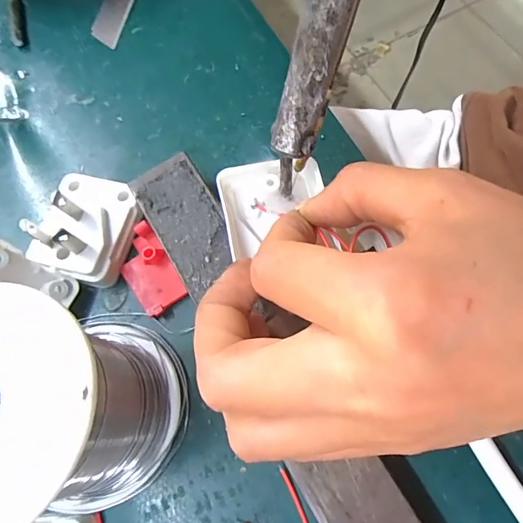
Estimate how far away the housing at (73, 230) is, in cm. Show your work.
Edges: (21, 220), (125, 259)
True size: about 4.9 cm
Size in pixels = sqrt((125 - 21)^2 + (259 - 220)^2) = 111 px
Focal length: about 410 px
Depth = focal length * true size / size in pixels = 410 * 4.9 / 111 = 18.1 cm
